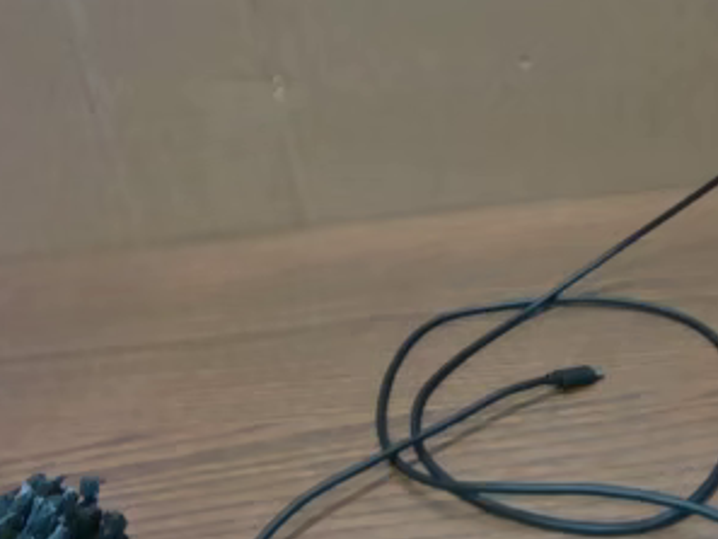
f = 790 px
Is point (591, 499) more remote from the camera than point (453, 44)? Write 1 for yes and 0 for no. 0
How far does the camera sit from point (209, 201) (cm)? 66.8 centimeters
Point (66, 167) closer than 30 centimeters to the lens? Write 1 for yes and 0 for no. 0
what is distance of point (339, 47) to the camera
Answer in cm. 59.0 centimeters
How far does point (431, 225) lie from the point of view of this shot (cm)? 61.2 centimeters
how far is point (429, 223) from point (209, 201) in real life
Answer in cm. 18.5 centimeters
